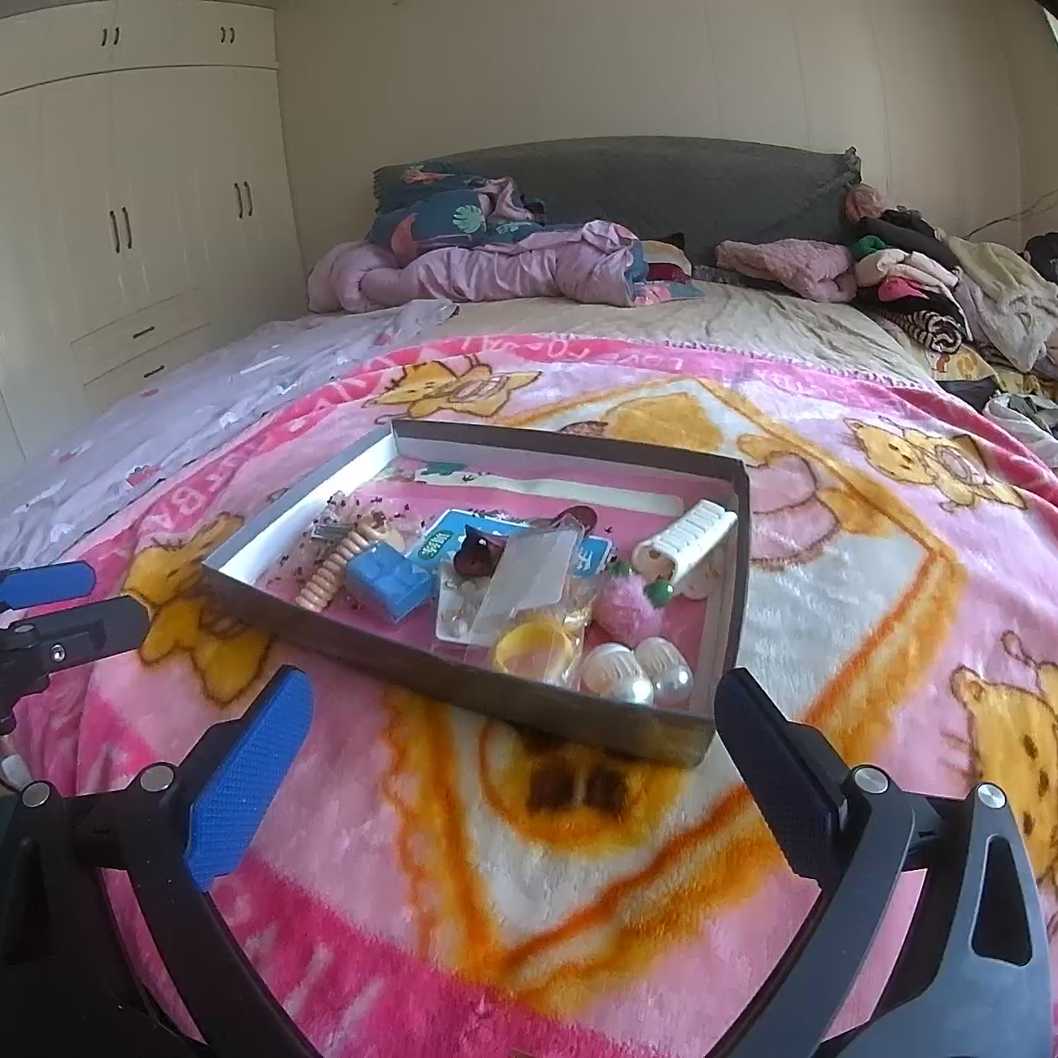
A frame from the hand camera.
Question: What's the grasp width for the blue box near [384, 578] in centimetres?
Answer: 5 cm.

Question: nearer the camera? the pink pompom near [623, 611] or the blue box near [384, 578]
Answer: The pink pompom.

